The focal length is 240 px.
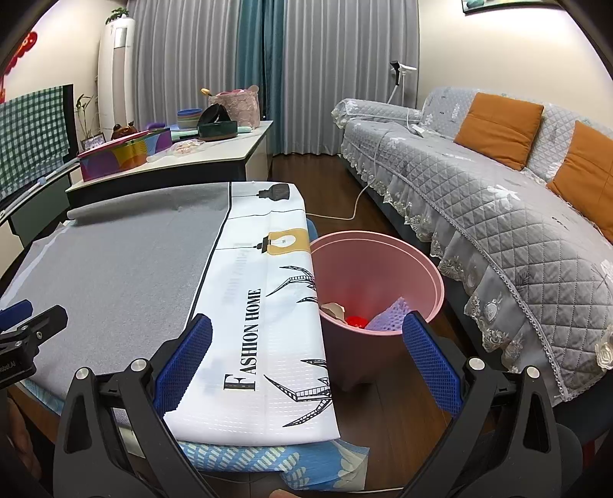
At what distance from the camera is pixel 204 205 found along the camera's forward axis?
0.450m

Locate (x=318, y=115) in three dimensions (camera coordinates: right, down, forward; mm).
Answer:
(114, -1306, 1985)

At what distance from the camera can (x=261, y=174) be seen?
0.805 m

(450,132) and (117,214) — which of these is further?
(450,132)

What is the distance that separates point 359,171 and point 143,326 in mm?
1305

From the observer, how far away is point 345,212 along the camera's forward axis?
1164mm

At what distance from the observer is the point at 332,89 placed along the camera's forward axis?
184.0 centimetres

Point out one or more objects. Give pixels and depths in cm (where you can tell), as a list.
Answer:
- beige scrap (333, 308): 49.2 cm
- pink trash bin (379, 264): 47.8 cm
- white cable (355, 208)
- grey quilted sofa (498, 215): 36.7 cm

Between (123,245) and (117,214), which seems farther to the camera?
(117,214)

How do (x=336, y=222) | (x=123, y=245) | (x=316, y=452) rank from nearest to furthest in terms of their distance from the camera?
(x=316, y=452) < (x=123, y=245) < (x=336, y=222)

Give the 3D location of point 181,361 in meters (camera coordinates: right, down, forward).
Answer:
(-0.048, 0.042, 0.074)

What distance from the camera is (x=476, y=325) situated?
0.447 m

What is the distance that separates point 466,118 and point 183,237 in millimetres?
1452

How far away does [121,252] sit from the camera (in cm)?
33.2

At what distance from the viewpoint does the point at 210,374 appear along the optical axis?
180 millimetres

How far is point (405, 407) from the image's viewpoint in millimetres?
405

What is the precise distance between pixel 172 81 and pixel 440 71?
8.144 feet

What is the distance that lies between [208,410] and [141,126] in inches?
105.55
